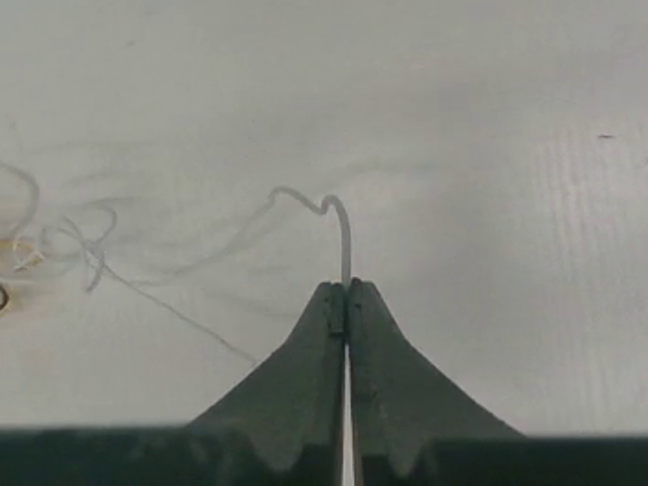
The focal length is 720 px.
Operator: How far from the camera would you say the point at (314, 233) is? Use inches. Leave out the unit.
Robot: 12.5
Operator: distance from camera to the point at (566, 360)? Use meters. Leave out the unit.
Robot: 0.303
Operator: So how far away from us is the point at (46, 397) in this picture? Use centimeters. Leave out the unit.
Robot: 35.1
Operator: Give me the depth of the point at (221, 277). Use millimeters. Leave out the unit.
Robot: 329
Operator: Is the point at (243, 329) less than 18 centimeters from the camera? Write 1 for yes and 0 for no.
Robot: 0
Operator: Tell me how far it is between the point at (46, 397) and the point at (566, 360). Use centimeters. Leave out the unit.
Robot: 24.2
